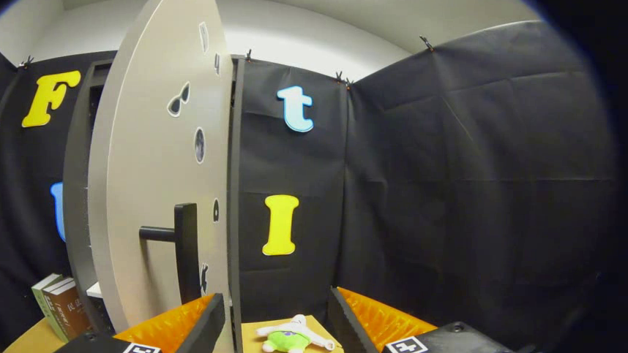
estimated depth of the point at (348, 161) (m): 1.41
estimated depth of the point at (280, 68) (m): 1.32
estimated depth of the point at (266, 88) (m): 1.25
